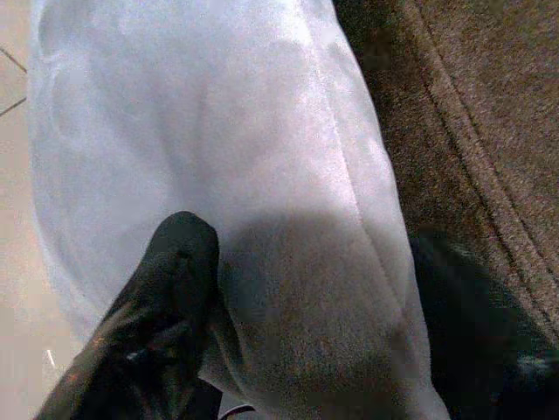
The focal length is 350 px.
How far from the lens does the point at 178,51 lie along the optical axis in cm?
9.6

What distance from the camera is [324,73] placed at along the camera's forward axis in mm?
80

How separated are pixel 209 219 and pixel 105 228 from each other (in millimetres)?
45

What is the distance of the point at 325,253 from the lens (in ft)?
0.231

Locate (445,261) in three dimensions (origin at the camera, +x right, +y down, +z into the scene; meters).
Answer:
(0.033, 0.011, 0.072)

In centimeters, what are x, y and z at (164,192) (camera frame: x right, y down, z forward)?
(-3.5, -0.4, 10.5)

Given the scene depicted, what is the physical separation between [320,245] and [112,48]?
93mm

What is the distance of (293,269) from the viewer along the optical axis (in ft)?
0.240

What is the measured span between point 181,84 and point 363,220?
0.062 metres

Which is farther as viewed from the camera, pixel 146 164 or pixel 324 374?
pixel 146 164

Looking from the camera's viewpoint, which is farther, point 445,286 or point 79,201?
point 79,201

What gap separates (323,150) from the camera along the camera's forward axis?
76 mm

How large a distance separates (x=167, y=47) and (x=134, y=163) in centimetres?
3.6

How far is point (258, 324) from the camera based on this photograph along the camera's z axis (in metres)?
0.076

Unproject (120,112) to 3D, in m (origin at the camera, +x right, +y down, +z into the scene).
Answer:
(-0.051, -0.030, 0.111)

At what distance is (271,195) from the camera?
0.263ft

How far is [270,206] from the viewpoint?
0.262 feet

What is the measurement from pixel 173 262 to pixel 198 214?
0.028 metres

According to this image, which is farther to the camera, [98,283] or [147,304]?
[98,283]

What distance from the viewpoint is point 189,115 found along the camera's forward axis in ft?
0.315

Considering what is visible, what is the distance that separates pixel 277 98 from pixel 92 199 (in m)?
0.077
